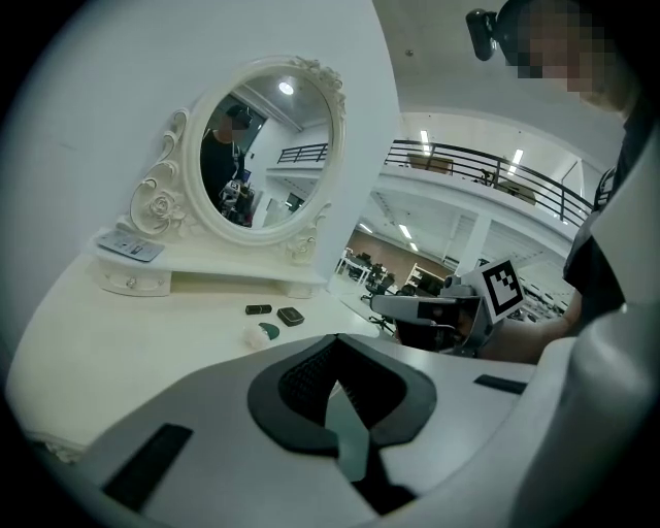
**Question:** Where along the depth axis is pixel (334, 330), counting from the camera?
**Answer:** Around 0.51m.

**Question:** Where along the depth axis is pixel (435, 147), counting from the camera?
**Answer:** Around 2.35m.

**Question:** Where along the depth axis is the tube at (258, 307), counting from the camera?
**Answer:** Around 0.40m.

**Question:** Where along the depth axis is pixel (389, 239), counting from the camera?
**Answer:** Around 4.86m.

